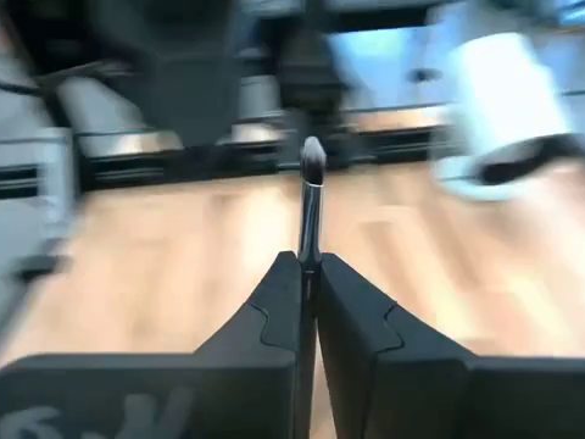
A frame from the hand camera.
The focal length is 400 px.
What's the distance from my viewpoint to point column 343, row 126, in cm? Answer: Somewhere near 59.3 centimeters.
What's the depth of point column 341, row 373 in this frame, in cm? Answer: The camera is 7.8 centimeters from point column 341, row 373.
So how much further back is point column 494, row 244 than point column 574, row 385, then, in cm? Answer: About 42.3 centimeters.
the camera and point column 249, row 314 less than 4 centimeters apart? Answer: No
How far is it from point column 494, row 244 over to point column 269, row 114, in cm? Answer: I get 44.8 centimeters.
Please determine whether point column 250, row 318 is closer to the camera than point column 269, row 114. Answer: Yes
